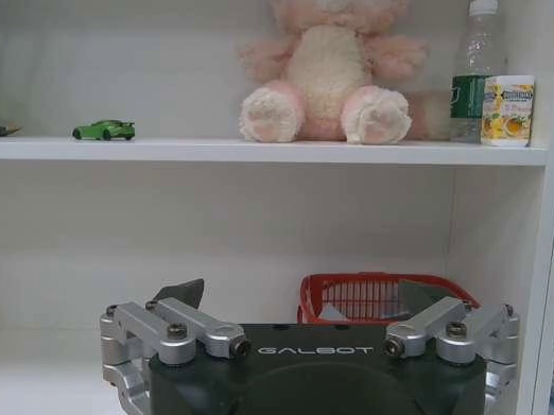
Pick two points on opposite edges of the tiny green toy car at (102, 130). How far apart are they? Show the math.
Physical span ≈ 7.7 cm
Edge pixels: (73, 130), (134, 130)
Span in the image = 134 − 73 = 61 px
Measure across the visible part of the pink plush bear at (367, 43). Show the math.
Physical span ≈ 21.5 cm
Edge pixels: (260, 42), (425, 45)
Span in the image = √((425 − 260)² + (45 − 42)²) = 165 px
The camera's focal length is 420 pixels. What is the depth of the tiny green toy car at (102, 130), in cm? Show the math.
Distance from the camera = focal length × physical span / span in the image = 420 × 7.7 / 61 = 53.0 cm
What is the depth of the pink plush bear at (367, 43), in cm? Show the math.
Distance from the camera = focal length × physical span / span in the image = 420 × 21.5 / 165 = 54.7 cm
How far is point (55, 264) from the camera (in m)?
0.718
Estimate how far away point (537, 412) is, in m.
0.496
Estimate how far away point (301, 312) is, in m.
0.646
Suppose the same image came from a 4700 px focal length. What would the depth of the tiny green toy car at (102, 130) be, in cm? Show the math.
Distance from the camera = focal length × physical span / span in the image = 4700 × 7.7 / 61 = 593.3 cm
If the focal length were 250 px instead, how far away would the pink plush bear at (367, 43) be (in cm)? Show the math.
Distance from the camera = focal length × physical span / span in the image = 250 × 21.5 / 165 = 32.6 cm
